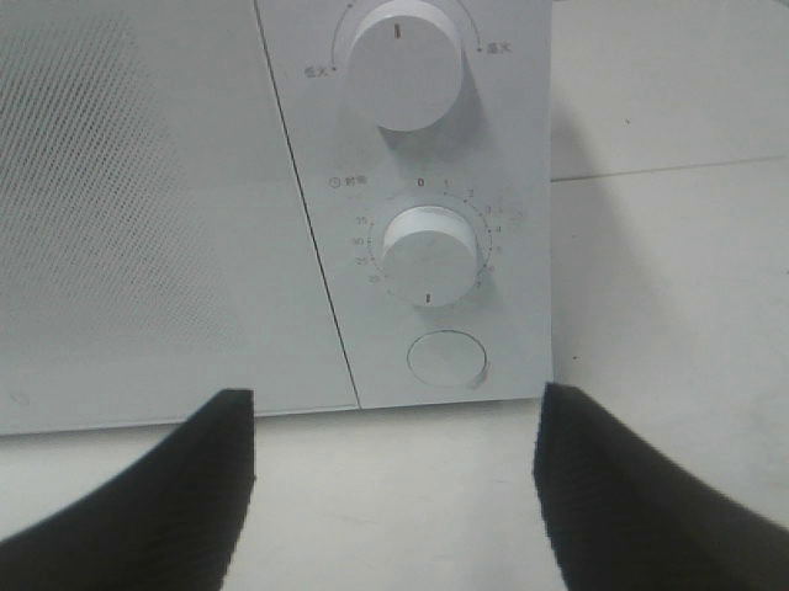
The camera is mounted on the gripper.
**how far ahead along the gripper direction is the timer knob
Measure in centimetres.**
11.4 centimetres

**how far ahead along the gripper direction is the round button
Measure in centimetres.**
14.7 centimetres

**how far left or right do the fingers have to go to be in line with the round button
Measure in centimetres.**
right by 2.7 centimetres

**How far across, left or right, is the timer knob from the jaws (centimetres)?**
right by 1.5 centimetres

